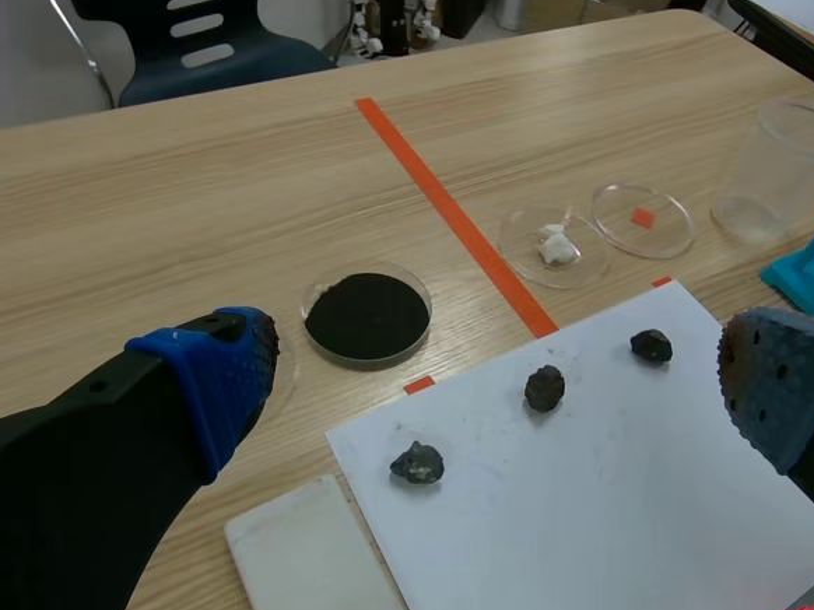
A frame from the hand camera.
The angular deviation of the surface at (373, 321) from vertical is 88°.
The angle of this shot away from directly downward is 40°.
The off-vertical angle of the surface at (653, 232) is 90°.
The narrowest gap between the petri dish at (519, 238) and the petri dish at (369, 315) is 7.5 cm.
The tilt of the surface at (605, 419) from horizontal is 0°.
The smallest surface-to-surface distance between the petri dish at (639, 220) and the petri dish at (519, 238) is 1.0 cm.
